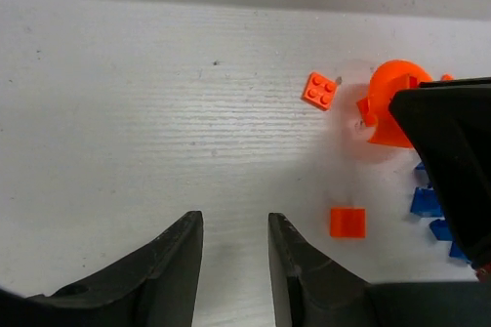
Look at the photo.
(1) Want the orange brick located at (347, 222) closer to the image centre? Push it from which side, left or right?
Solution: right
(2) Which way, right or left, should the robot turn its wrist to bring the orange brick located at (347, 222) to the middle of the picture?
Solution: right
